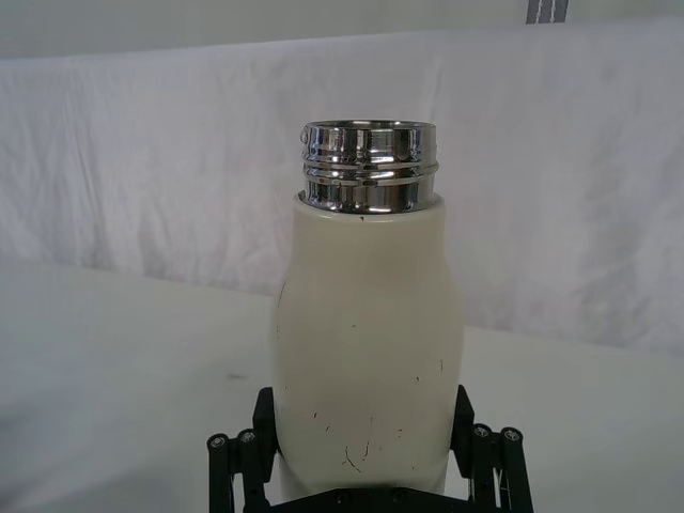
whats closer to the camera the spot at pixel (295, 478) or the spot at pixel (472, 112)
A. the spot at pixel (295, 478) B. the spot at pixel (472, 112)
A.
Distance of the spot at pixel (539, 252) from the lens?
A. 482 millimetres B. 162 millimetres C. 335 millimetres D. 233 millimetres
A.
Would you say the spot at pixel (569, 278) lies more than 800 millimetres from where the camera is?
A. No B. Yes
A.
Is the spot at pixel (409, 450) more distant from the camera than 260 millimetres?
A. No B. Yes
A.
how far apart the spot at pixel (446, 236) and the spot at pixel (295, 478)
A. 185 millimetres B. 403 millimetres
B.
How far is the spot at pixel (446, 236) from me, looking through this camera?
A. 253 millimetres B. 510 millimetres
B.
